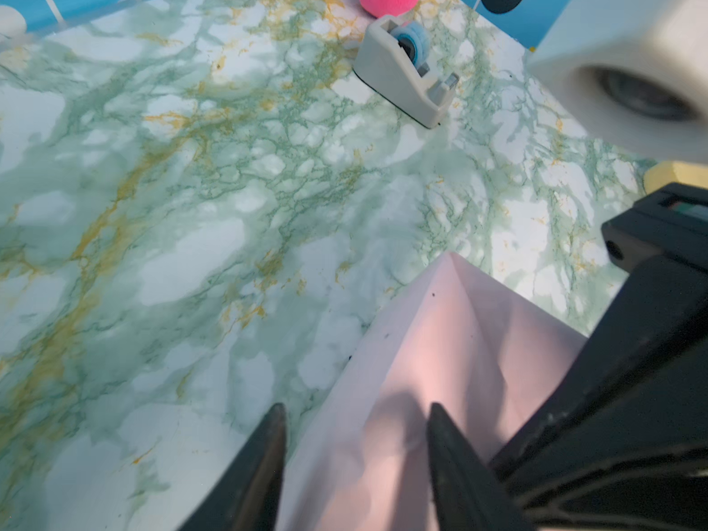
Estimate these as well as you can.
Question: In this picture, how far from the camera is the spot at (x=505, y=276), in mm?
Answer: 290mm

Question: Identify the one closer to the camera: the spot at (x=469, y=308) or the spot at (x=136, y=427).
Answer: the spot at (x=469, y=308)

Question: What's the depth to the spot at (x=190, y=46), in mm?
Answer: 296mm

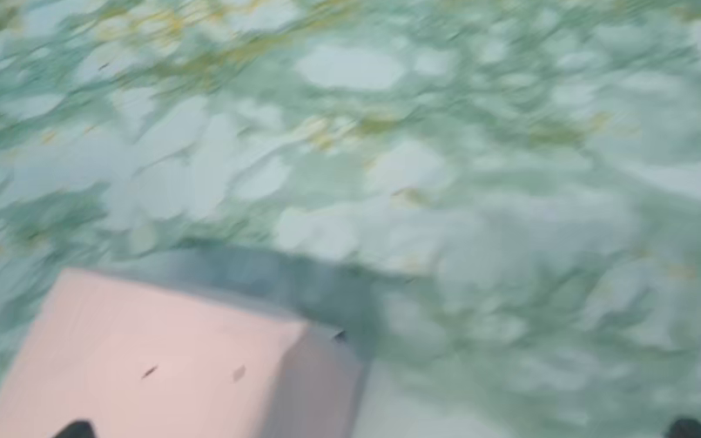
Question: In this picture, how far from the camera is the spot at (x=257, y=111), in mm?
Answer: 416mm

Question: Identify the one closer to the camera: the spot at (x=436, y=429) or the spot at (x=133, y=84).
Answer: the spot at (x=436, y=429)

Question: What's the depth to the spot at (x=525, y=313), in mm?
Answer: 296mm

